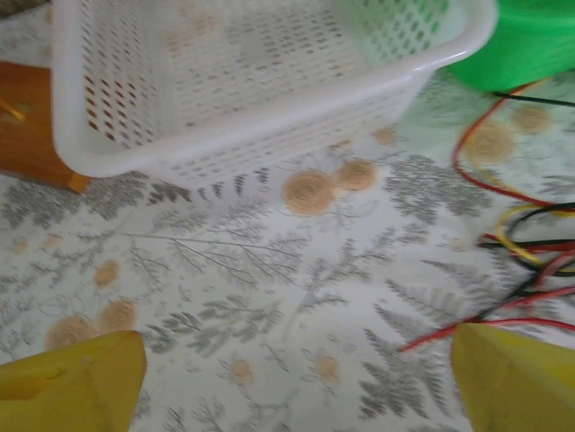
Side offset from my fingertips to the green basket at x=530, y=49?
Right by 149 mm
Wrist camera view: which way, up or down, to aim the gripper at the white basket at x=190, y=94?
Up
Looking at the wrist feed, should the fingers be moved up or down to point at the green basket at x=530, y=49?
Up
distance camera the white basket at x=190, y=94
337 mm
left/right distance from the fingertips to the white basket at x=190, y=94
Left by 99 mm
